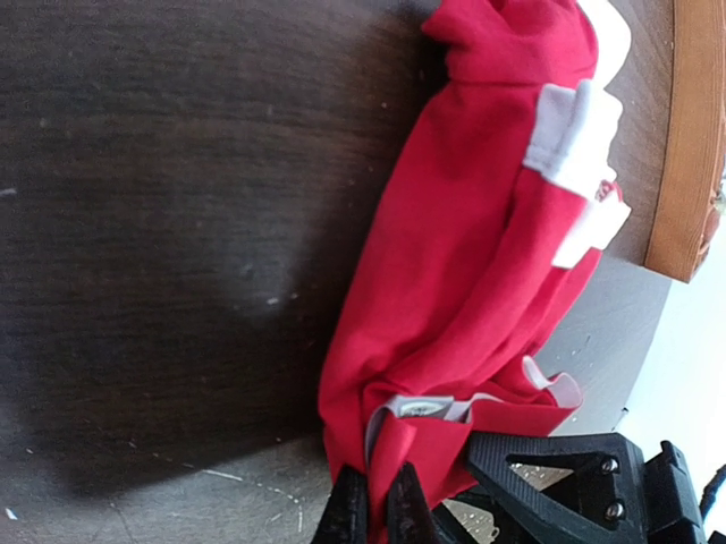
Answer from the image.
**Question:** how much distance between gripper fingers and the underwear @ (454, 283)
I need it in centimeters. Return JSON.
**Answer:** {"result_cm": 5.5}

